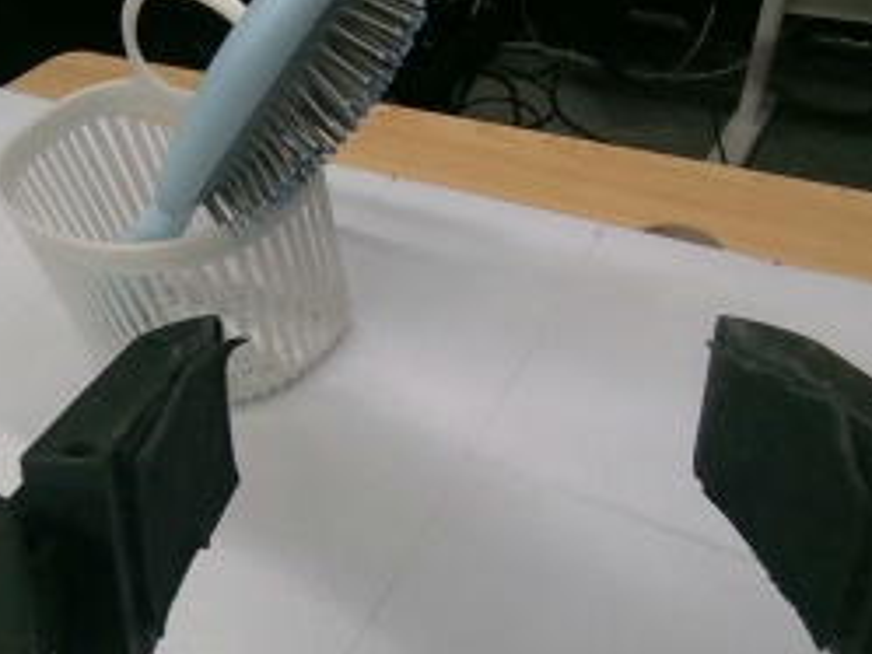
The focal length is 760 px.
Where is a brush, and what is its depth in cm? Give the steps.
Pixel: (309, 57)
Edge pixels: (214, 57), (335, 147)
Apparent size = sqrt((335 - 214)**2 + (147 - 57)**2) = 151 px
Actual size ~ 4.1 cm
Distance = focal length * actual size / apparent size = 760 * 4.1 / 151 = 20.6 cm
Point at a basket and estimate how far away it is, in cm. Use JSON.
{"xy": [260, 274], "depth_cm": 27.1}
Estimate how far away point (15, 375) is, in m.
0.35
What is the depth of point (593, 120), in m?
1.64
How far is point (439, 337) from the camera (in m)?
0.33
